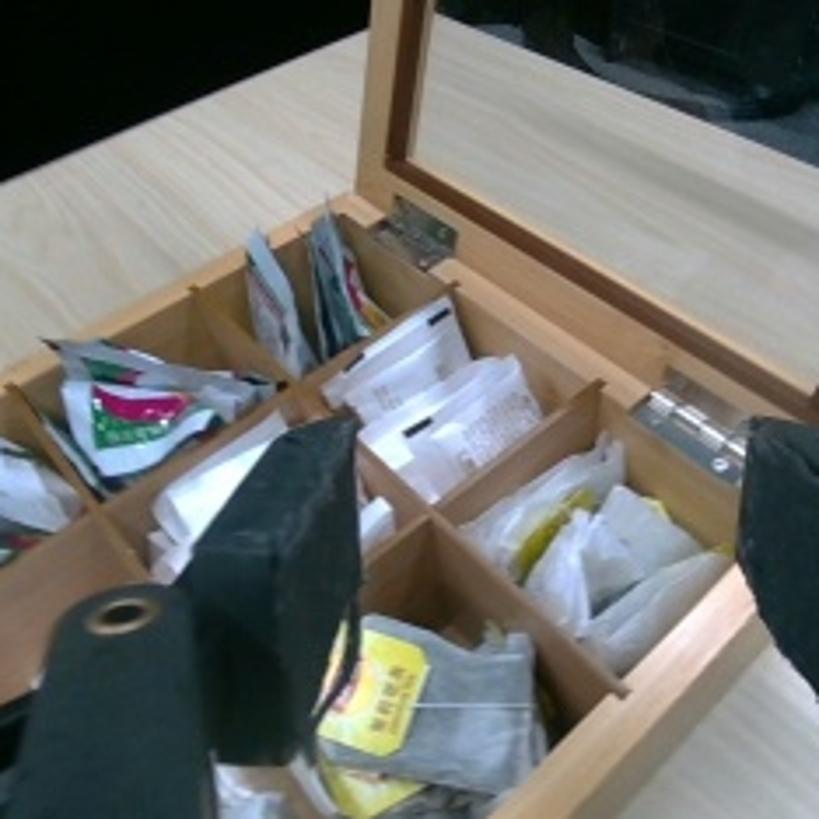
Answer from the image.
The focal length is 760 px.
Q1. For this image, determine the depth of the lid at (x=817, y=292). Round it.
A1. Close to 20 cm.

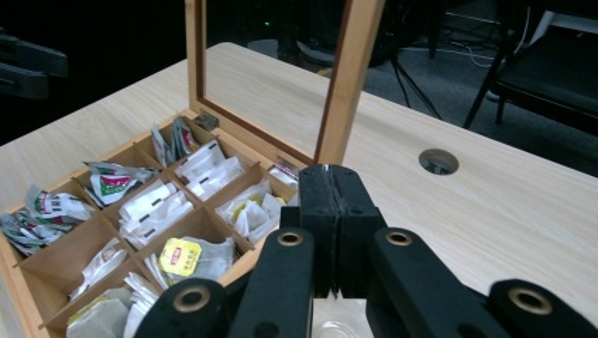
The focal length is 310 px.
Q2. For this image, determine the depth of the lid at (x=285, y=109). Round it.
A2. Close to 31 cm.

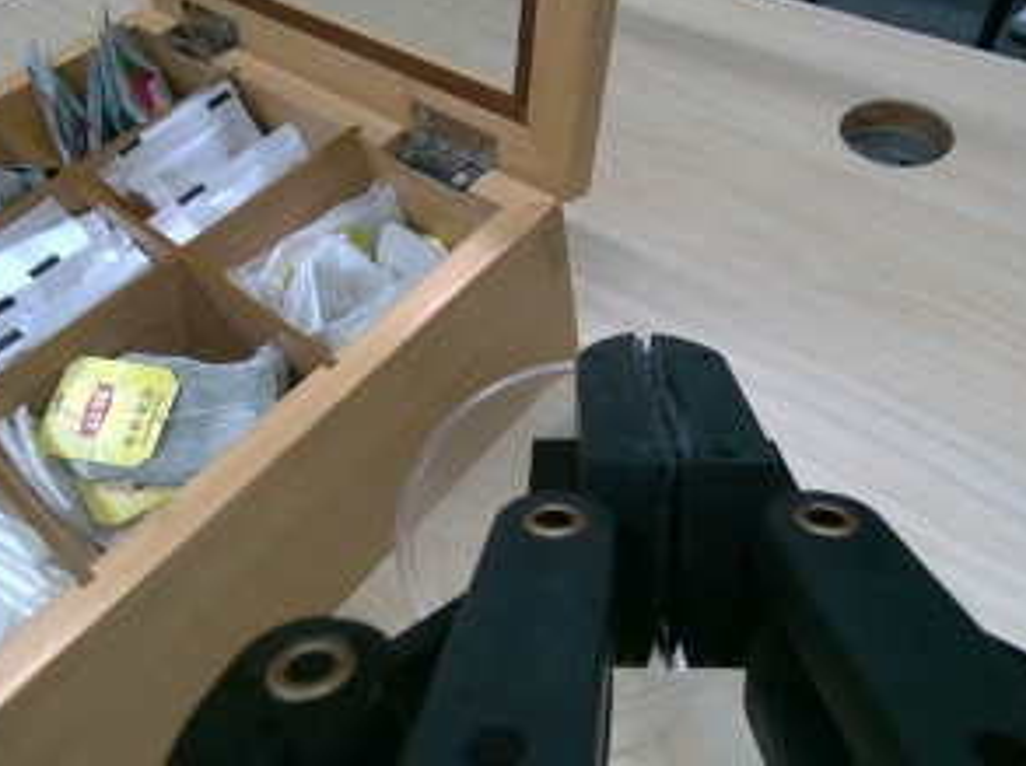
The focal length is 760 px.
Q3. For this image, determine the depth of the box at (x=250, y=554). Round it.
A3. Close to 19 cm.

